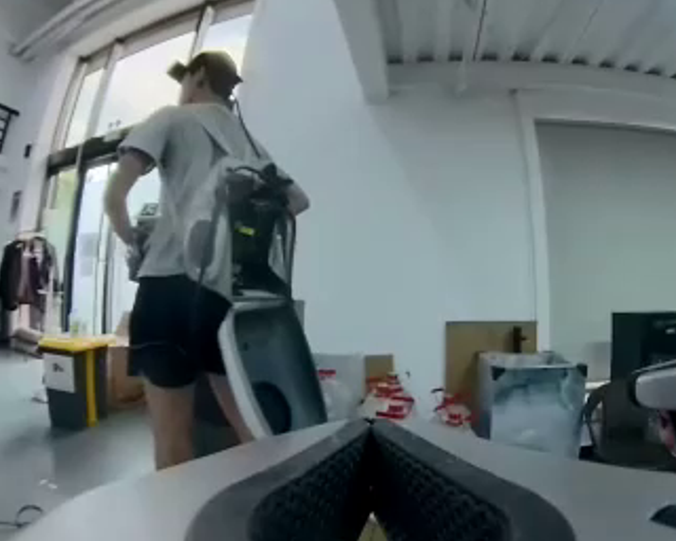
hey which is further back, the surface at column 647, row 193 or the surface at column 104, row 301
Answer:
It's the surface at column 104, row 301.
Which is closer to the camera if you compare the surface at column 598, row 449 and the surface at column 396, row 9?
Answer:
Pretty sure it's the surface at column 598, row 449.
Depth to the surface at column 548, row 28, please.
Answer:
I'd estimate 5.0ft.
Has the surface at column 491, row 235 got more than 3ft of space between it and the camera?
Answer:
Yes
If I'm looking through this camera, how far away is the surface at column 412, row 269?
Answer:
The depth is 6.8ft.
